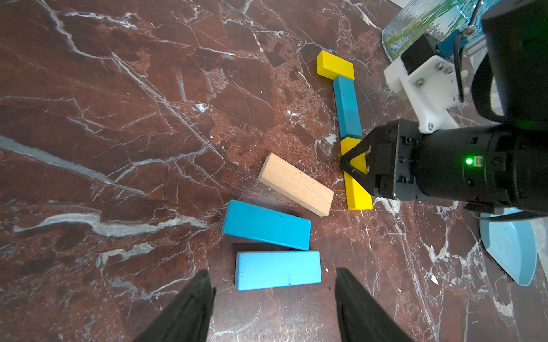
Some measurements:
end-effector offset to the short yellow block at (334, 64) (centimeters; positive means right and down and forward)	[9.5, -9.1, 26.3]
side shift to align with the pale blue block at (296, 275) (centimeters; count right as positive)	2.4
forward gap from fingertips along the tool axis to the pale blue block at (296, 275) (centimeters)	6.2
measured fingertip distance to the darker blue block at (266, 224) (centimeters)	9.3
distance, fingertips to the tan block at (295, 183) (centimeters)	12.6
